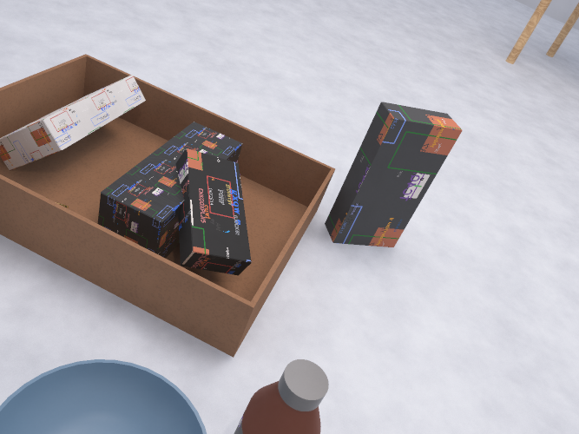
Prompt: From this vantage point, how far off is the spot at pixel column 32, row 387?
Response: 394mm

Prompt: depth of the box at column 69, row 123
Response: 593mm

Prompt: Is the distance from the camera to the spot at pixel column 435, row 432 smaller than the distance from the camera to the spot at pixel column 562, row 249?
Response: Yes

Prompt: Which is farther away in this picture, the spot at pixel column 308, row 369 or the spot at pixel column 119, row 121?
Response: The spot at pixel column 119, row 121

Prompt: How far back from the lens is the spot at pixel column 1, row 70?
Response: 791mm

